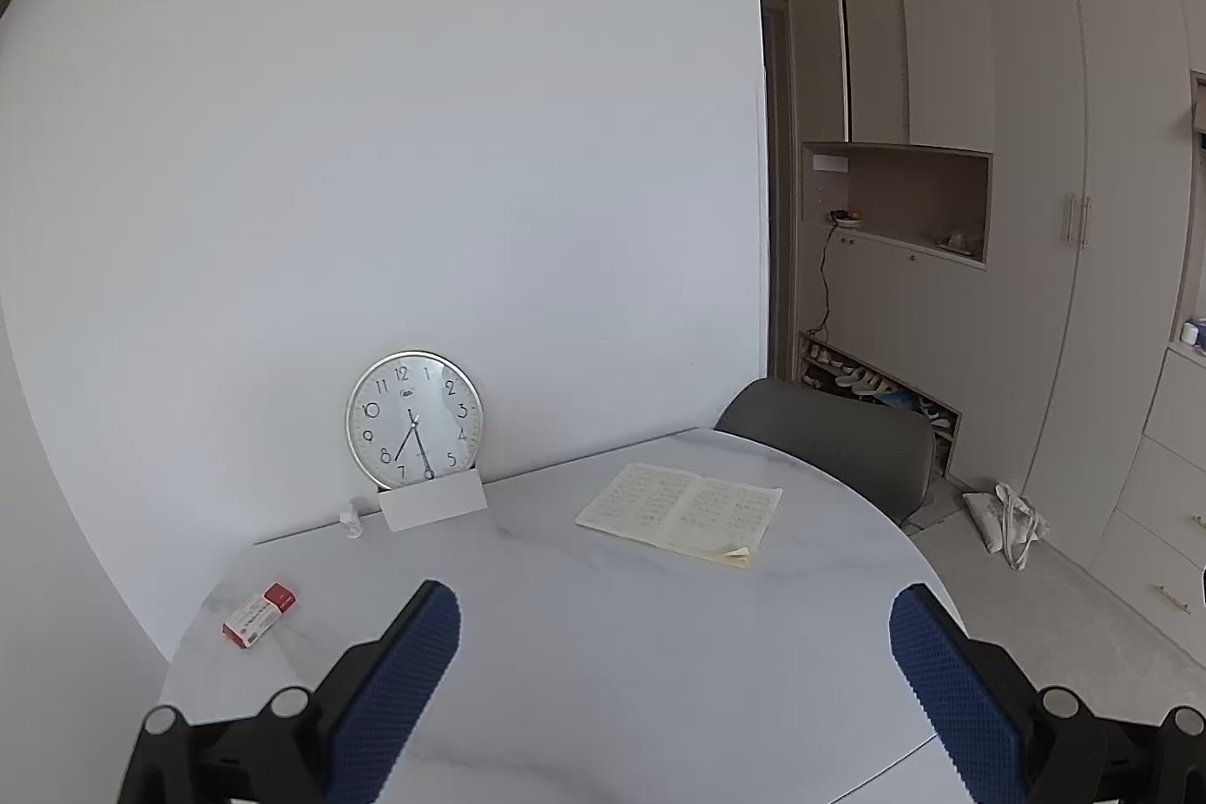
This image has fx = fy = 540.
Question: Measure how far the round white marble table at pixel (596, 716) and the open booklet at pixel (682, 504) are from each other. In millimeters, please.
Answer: Approximately 426 mm.

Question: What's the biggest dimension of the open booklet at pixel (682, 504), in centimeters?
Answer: Approximately 30.7 cm.

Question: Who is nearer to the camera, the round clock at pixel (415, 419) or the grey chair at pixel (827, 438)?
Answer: The round clock.

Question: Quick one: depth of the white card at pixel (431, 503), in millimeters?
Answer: Approximately 883 mm.

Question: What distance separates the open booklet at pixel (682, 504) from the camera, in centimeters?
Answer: Approximately 92.0 cm.

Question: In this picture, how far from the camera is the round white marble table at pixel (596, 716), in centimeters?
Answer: Approximately 56.8 cm.

